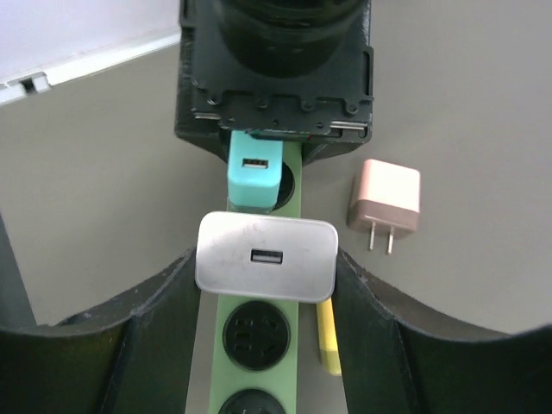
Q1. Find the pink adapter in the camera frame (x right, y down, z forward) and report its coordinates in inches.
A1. (2.8, -0.3, 8.7)

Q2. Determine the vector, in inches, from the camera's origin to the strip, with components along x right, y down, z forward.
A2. (-0.4, 2.5, 6.9)

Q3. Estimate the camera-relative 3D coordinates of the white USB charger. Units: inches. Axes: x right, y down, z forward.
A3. (-0.1, 0.7, 5.0)

